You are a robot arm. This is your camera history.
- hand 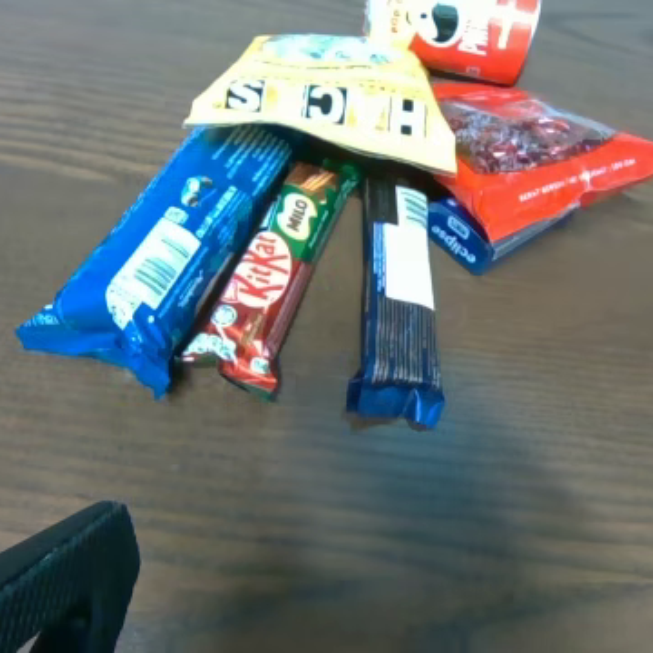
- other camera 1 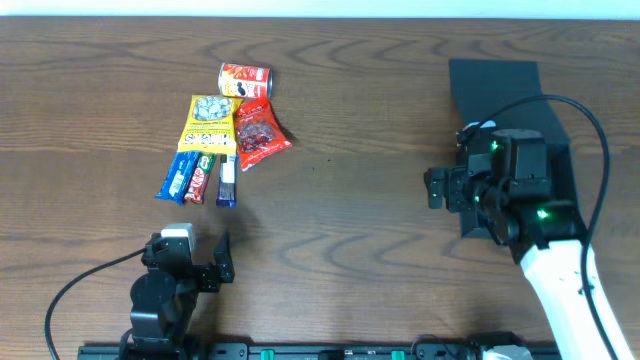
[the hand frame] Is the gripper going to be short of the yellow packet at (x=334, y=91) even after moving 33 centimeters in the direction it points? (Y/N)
N.

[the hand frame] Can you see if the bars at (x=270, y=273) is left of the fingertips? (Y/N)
Y.

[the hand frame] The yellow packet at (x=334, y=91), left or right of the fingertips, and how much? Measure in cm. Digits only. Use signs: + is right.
-3.0

